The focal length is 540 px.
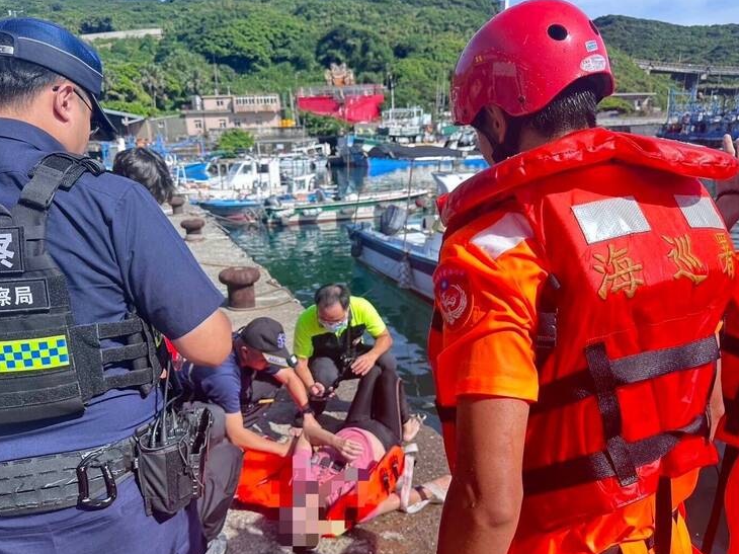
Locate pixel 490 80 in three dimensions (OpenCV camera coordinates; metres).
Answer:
(0.30, -0.48, 1.33)

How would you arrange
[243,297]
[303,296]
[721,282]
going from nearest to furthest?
[721,282]
[243,297]
[303,296]

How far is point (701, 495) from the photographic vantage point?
11.1ft

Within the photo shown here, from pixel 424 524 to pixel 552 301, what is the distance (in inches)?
102

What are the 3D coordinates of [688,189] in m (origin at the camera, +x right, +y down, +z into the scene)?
(0.76, -0.21, 1.28)

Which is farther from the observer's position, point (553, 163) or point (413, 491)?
point (413, 491)

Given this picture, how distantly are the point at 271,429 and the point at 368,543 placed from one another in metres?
1.74

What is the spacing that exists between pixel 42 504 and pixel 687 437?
5.49 feet

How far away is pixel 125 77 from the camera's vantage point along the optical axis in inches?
3065

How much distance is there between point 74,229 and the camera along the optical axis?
4.74 feet

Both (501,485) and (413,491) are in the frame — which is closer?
(501,485)

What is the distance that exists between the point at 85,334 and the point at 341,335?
3678 mm

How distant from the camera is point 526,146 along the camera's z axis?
1305 mm

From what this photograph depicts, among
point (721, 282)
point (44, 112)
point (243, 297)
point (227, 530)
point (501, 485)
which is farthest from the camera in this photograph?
point (243, 297)

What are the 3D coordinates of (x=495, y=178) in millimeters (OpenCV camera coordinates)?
(261, -203, 1123)

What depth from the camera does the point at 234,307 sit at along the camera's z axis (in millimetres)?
7889

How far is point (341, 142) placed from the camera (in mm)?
62874

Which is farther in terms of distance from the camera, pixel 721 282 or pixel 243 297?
pixel 243 297

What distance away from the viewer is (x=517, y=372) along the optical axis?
3.36ft

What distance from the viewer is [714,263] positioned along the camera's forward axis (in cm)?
122

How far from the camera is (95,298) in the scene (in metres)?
1.50

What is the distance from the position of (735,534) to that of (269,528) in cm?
240

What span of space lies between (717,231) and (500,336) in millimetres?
658
